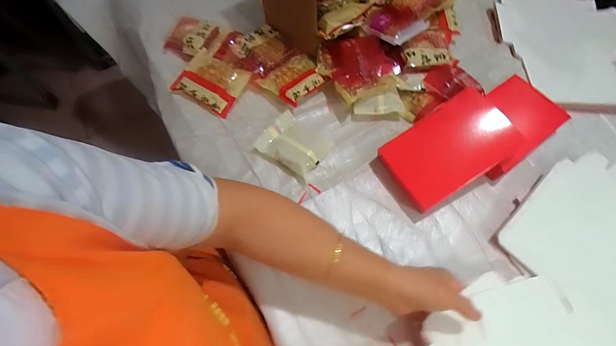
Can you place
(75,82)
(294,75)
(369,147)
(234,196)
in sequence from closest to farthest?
1. (234,196)
2. (369,147)
3. (294,75)
4. (75,82)

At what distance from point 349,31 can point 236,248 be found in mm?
476

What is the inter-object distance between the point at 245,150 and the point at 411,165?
0.990ft

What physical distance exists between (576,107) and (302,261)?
648mm

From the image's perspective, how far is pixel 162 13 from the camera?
724mm

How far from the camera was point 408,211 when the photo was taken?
525 millimetres

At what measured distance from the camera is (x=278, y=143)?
55.4 cm

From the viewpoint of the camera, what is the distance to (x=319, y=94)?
63.7 centimetres

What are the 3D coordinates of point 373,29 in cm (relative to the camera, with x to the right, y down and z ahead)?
(12.9, -28.2, 60.1)

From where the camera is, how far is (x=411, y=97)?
0.607 metres

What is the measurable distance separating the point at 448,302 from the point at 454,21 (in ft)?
1.995

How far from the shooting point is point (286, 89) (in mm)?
605

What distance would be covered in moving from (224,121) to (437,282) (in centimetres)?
46.5

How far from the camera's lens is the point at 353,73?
58.0cm

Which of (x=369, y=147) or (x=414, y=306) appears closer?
(x=414, y=306)

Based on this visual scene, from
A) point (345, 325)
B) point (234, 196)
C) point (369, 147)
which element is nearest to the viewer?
point (234, 196)

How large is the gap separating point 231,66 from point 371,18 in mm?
292

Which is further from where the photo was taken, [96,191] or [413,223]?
[413,223]

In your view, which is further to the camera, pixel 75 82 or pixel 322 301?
pixel 75 82

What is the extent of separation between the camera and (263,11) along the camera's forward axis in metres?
0.714

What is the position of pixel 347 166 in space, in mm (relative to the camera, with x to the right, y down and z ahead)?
(74, -13, 563)

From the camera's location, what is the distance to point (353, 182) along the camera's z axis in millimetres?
546

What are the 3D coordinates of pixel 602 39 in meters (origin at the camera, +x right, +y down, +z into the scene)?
(0.643, -0.292, 0.670)
